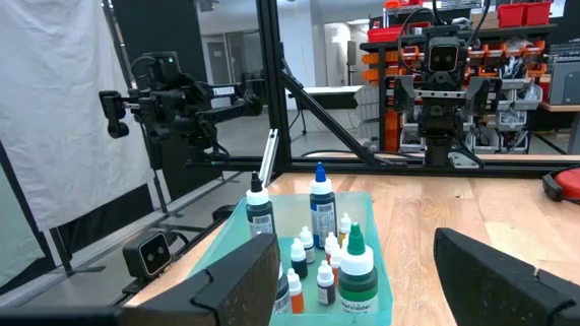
Input: how far between the white cap seen at (326, 274) and the larger green-tipped bottle seen at (358, 277)
Answer in m. Just the number.
Output: 0.099
Input: What's the larger green-tipped bottle's width, in m? Just the number.
Output: 0.027
Input: So which is further, the larger green-tipped bottle or the white cap seen at (326, 274)?
Output: white cap
Input: Tell me how long the larger green-tipped bottle is, end to end. Answer in m. Just the number.
Output: 0.071
